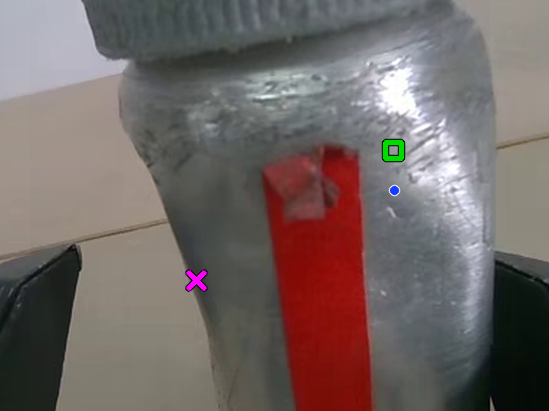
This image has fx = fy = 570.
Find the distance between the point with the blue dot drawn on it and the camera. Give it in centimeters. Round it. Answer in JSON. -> {"answer_cm": 7}
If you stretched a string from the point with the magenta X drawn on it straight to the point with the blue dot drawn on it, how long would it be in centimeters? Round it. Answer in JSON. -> {"answer_cm": 3}
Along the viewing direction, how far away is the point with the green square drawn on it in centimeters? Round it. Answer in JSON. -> {"answer_cm": 6}
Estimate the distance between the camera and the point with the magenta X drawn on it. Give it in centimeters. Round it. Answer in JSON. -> {"answer_cm": 7}
